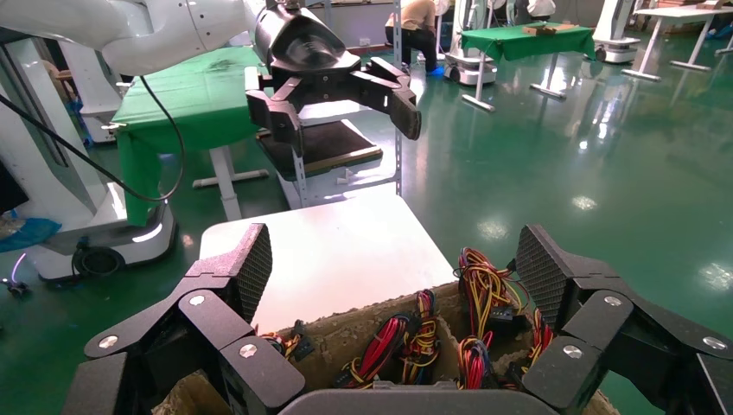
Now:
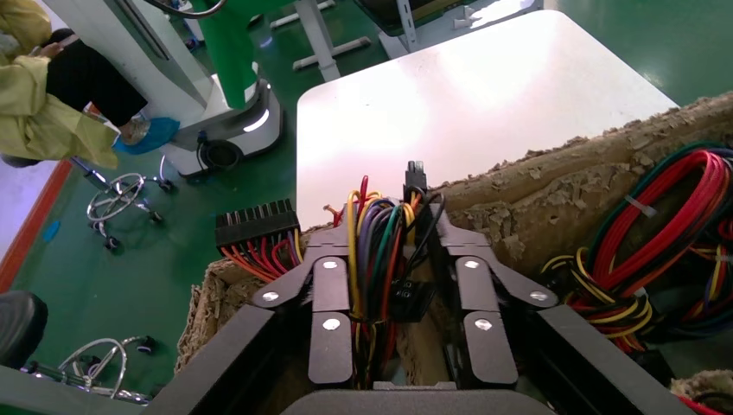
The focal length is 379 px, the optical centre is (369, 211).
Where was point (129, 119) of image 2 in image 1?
[2, 215]
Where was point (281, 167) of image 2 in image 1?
[162, 279]
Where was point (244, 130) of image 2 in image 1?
[132, 240]
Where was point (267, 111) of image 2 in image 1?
[160, 225]
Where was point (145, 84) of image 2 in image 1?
[34, 185]
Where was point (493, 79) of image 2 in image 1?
[353, 239]
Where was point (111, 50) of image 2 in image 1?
[6, 151]
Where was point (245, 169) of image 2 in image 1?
[123, 278]
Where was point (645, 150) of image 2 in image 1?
[379, 315]
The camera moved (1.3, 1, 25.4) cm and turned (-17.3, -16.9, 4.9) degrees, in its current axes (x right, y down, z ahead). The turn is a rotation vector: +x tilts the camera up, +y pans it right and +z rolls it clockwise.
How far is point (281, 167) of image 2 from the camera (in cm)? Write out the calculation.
Match in image 1: (162, 279)
Lens distortion: small
With the camera's turn undone = (162, 279) rotated by (17.3, 16.9, -4.9) degrees = (293, 173)
Shift in x = 293 - 281 = 12 px
Pixels from centre = 293 - 369 = -76 px
Depth = (focal length · move right - pixels from centre · move ahead) / shift = (379 · 1.3 - (-76) · 25.4) / 12 = (492.7 - (-1930.4)) / 12 = 2423.1 / 12 = 201.9 cm
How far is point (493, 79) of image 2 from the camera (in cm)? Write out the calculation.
Match in image 1: (353, 239)
Lens distortion: small
With the camera's turn undone = (353, 239) rotated by (17.3, 16.9, -4.9) degrees = (466, 118)
Shift in y = 118 - 79 = 39 px
Pixels from centre = 118 - 211 = -93 px
Depth = (focal length · move down - pixels from centre · move ahead) / shift = (379 · 1 - (-93) · 25.4) / 39 = (379 - (-2362.2)) / 39 = 2741.2 / 39 = 70.3 cm
